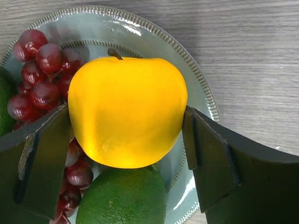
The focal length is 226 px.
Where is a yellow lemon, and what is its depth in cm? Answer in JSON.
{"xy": [122, 92], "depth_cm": 12.0}
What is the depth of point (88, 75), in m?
0.127
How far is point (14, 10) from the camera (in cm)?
21.9
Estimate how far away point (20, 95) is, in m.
0.168
